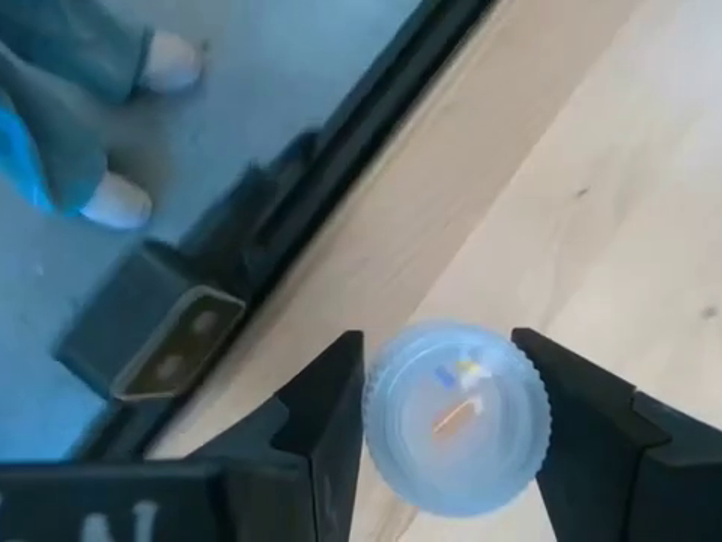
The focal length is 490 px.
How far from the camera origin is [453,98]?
208mm

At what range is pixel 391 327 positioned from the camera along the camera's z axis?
7.84 inches

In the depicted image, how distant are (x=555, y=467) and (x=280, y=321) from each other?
141 millimetres

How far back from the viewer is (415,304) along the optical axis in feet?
0.653

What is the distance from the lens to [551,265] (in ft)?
0.639

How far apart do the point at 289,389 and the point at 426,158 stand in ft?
0.497

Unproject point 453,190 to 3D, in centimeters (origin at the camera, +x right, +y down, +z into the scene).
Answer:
(3.9, -3.4, 20.3)

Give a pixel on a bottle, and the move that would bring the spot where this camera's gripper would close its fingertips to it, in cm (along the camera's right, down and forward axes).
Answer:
(453,419), offset (-0.2, 0.8, -2.6)

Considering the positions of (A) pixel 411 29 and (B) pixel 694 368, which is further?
(A) pixel 411 29

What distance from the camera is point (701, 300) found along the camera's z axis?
187mm

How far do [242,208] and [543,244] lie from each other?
4.71 inches

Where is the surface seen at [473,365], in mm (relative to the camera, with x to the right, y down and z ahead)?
(20, 16, 84)

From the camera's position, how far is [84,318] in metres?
0.153

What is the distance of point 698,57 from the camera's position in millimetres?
198

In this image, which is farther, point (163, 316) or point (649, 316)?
point (649, 316)

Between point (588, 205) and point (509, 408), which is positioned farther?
point (588, 205)

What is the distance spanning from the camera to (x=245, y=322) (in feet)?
0.676

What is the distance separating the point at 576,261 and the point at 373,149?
0.320 ft
